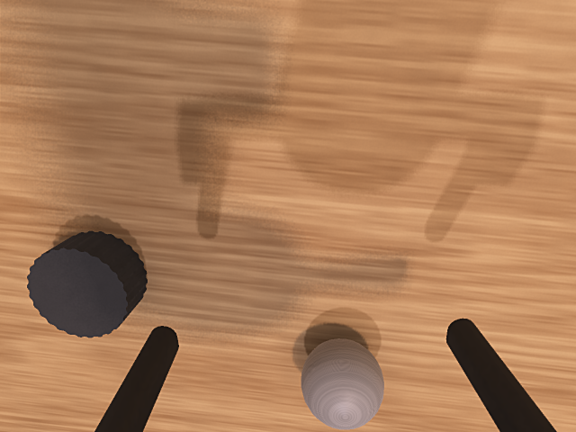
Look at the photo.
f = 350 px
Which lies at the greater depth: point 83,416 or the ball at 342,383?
point 83,416
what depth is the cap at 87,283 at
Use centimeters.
about 17.4 cm
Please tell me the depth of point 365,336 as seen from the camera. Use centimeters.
about 20.0 cm
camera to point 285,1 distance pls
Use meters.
about 0.148 m
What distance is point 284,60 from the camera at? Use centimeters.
about 15.5 cm
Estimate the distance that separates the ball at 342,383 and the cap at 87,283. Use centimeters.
about 13.2 cm
